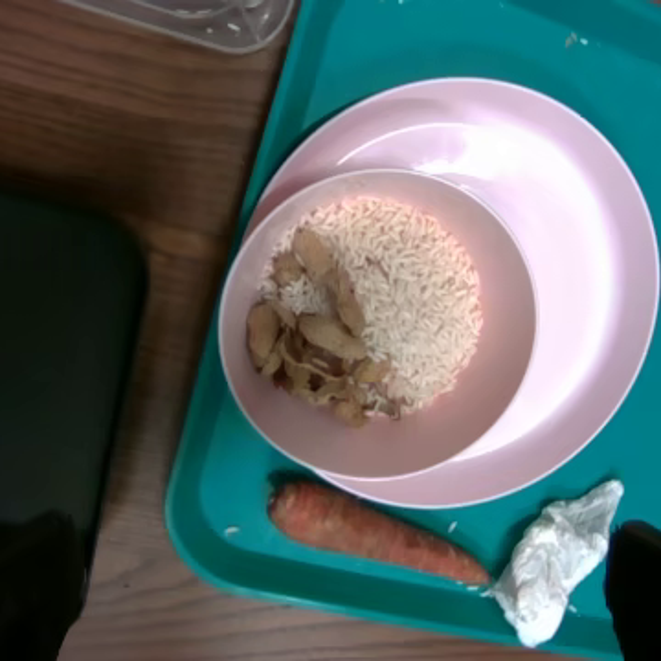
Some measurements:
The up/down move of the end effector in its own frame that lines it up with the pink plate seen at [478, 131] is 38 millimeters up.
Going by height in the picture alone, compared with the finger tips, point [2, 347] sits higher.
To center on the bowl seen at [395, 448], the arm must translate right.
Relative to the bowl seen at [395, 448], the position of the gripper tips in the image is lower.
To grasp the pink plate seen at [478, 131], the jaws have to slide right.
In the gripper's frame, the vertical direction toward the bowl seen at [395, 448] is down.
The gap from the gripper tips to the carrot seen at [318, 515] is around 176 millimeters.
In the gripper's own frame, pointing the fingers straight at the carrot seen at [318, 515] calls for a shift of 12 millimeters left and 117 millimeters down.
